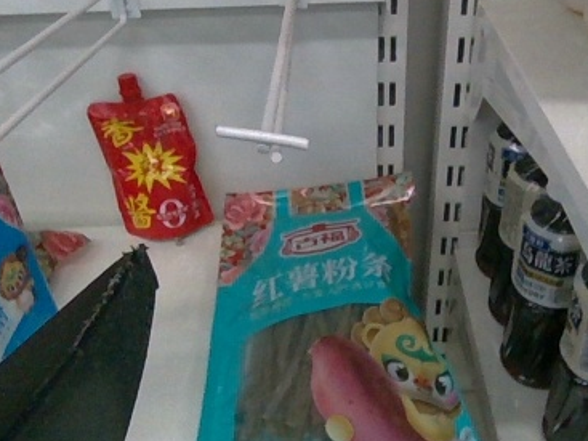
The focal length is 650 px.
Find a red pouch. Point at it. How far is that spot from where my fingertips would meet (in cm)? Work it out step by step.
Where the fingertips would meet: pixel (414, 282), depth ≈ 10.0 cm
Red pouch: pixel (144, 140), depth ≈ 62.7 cm
Ahead = object depth − fingertip depth = 62.7 − 10.0 = 52.7 cm
Right of the fingertips ≈ -21.6 cm
Down from the fingertips ≈ -1.9 cm
Total distance = √(ahead² + right² + down²) = √(52.7² + (-21.6)² + (-1.9)²) = 57.0 cm
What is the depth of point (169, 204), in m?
0.651
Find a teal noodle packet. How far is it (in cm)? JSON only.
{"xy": [334, 401], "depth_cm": 44.4}
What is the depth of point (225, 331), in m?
0.539
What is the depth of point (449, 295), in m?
0.745
